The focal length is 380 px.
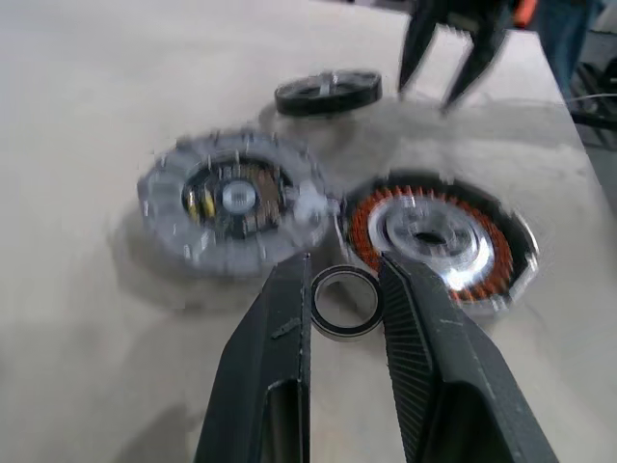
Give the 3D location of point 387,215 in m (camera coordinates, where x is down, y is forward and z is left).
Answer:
(-0.009, 0.174, -0.036)

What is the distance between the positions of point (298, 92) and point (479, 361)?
0.809ft

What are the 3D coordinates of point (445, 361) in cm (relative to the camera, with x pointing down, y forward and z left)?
(2.0, 6.1, -2.2)

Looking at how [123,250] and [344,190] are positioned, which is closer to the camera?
[123,250]

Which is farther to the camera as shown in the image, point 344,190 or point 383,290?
point 344,190

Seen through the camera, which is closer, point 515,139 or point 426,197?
point 426,197

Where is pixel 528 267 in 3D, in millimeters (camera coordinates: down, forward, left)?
(14, 164, -95)

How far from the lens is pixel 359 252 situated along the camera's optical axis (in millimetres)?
163

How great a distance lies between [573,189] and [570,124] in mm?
107

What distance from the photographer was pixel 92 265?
0.560 ft

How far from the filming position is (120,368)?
138mm

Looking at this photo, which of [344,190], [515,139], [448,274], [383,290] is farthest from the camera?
[515,139]

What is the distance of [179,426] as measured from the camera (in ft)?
0.419

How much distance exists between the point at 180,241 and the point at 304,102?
148 millimetres

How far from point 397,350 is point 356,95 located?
0.216 meters

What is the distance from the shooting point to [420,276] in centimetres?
8.1

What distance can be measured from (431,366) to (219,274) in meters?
0.108

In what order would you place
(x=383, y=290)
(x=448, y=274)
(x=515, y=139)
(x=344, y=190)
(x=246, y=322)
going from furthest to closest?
(x=515, y=139) → (x=344, y=190) → (x=448, y=274) → (x=383, y=290) → (x=246, y=322)

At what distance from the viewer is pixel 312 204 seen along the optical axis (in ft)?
0.574

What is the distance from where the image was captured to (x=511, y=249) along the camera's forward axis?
0.570ft

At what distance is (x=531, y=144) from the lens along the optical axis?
29.4 cm

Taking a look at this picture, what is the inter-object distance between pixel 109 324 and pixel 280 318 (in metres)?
0.111

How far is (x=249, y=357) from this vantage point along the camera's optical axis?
64 millimetres
